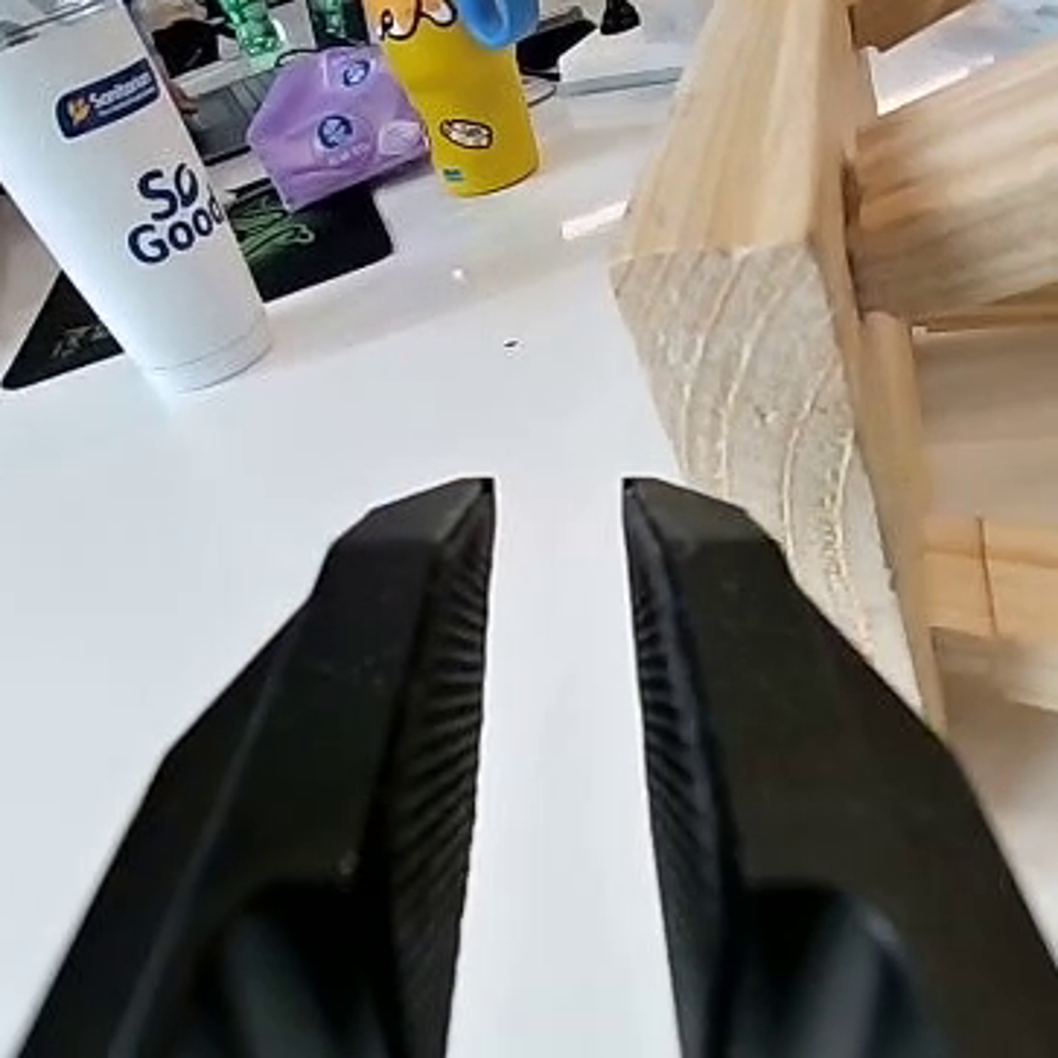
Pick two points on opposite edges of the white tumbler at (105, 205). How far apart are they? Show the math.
Real span: about 7.7 cm
Endpoints: (41, 238), (197, 159)
Span in pixels = sqrt((197 - 41)^2 + (238 - 159)^2) = 175 px
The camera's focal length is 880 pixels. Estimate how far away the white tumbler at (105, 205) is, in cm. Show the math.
Depth = focal length * real span / span in pixels = 880 * 7.7 / 175 = 38.7 cm
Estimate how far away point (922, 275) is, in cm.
13.4
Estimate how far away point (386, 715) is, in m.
0.06
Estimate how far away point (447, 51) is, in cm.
52.0
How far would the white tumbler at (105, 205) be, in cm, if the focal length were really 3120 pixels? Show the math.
Depth = focal length * real span / span in pixels = 3120 * 7.7 / 175 = 137.3 cm
